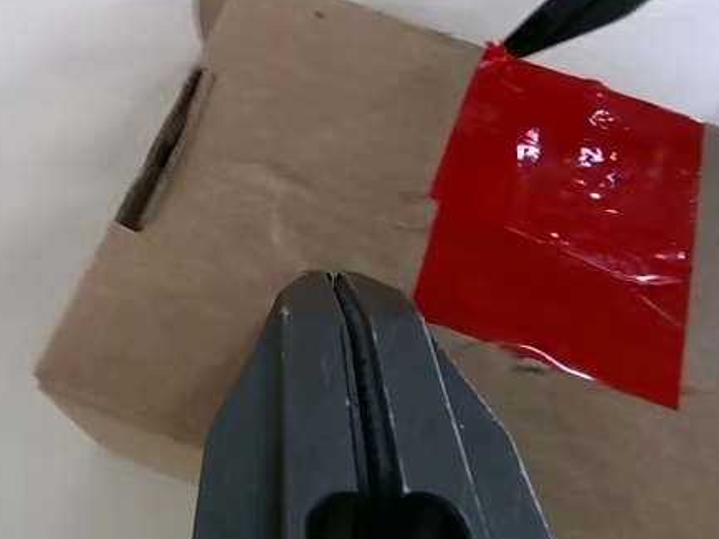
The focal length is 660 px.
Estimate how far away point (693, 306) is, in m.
0.107
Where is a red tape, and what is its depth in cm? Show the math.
Position in the image: (566, 189)
Opposite edges: (438, 174), (692, 266)
Span in pixels = √((692 − 438)² + (266 − 174)²) = 270 px
Actual span ≈ 4.6 cm
Depth = focal length × actual span ÷ span in pixels = 660 × 4.6 ÷ 270 = 11.2 cm
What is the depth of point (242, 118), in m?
0.115
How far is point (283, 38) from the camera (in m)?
0.123
